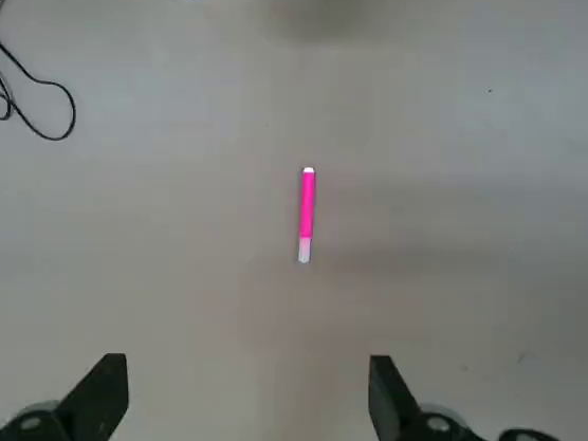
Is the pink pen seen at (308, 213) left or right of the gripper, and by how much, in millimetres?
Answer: 51 to the right
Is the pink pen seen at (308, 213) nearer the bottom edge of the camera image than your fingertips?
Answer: no
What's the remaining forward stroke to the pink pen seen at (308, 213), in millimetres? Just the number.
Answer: 426
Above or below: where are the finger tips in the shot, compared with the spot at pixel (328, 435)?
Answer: above
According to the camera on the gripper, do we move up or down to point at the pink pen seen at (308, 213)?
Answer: up
